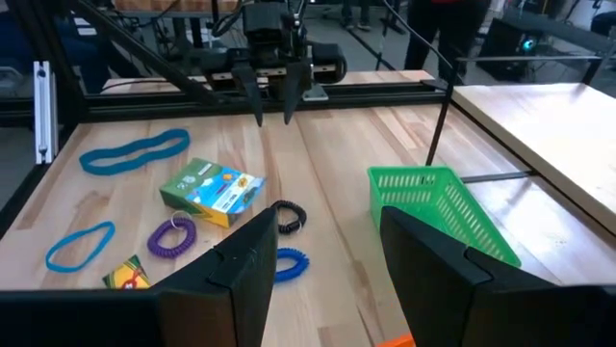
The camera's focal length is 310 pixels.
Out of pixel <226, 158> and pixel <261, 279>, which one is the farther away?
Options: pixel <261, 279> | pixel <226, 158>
pixel <226, 158>
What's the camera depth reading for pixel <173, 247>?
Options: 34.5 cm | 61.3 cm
34.5 cm
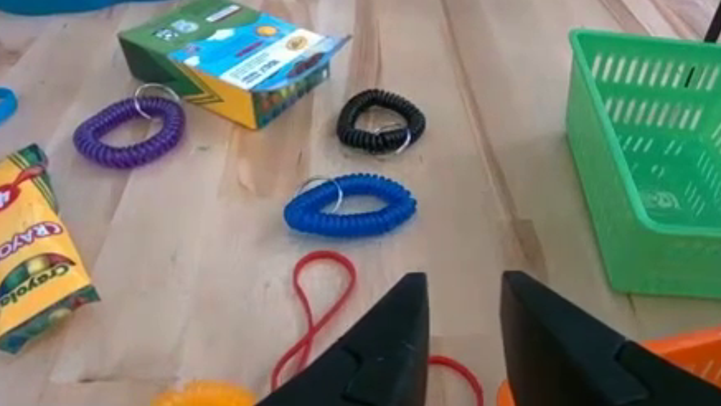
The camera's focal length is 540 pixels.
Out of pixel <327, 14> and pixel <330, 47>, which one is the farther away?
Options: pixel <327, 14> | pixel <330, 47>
pixel <327, 14>
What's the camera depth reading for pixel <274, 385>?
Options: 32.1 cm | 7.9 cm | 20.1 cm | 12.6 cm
20.1 cm
